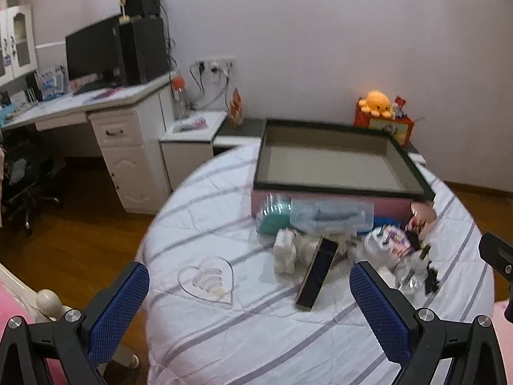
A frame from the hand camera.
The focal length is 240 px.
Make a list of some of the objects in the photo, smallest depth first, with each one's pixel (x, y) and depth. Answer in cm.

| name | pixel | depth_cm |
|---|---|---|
| clear plastic bottle | [410, 275] | 22.1 |
| large open storage box | [296, 159] | 46.2 |
| black rectangular box | [143, 57] | 102.1 |
| orange plush toy | [376, 103] | 110.4 |
| black computer monitor | [92, 49] | 111.2 |
| clear plastic bottle | [182, 109] | 136.9 |

